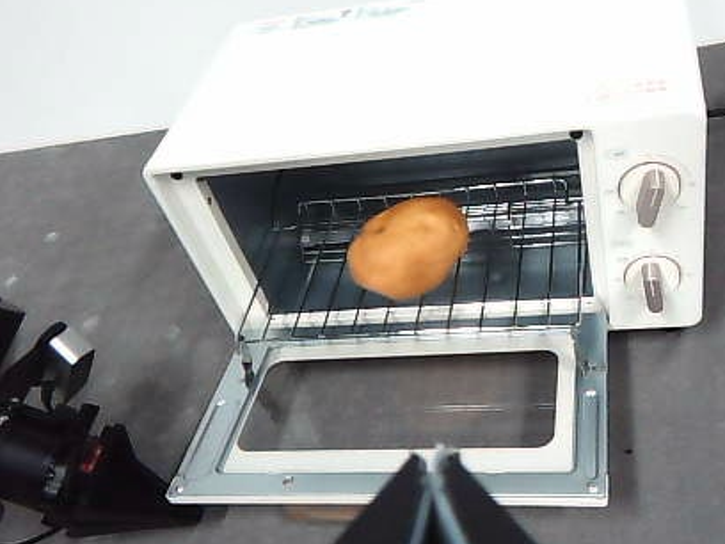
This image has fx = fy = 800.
What distance is the oven at (443, 54) from the camera at (meters)? Tell me briefly.
The oven at (443, 54) lies at roughly 0.561 m from the camera.
the depth at the potato at (409, 244) (meters)? Tell me briefly.
The camera is separated from the potato at (409, 244) by 0.536 m.
I'd like the distance from the camera to the point at (571, 96). Answer in meters. Tell me briefly.
The point at (571, 96) has a depth from the camera of 0.481 m.
what depth is the point at (18, 121) at
Answer in meters. Tell me briefly.
Relative to the camera, the point at (18, 121) sits at a depth of 1.062 m.
How far does the point at (603, 216) lie from the point of view of this shot (meters)? Tell me briefly.
The point at (603, 216) has a depth from the camera of 0.499 m.
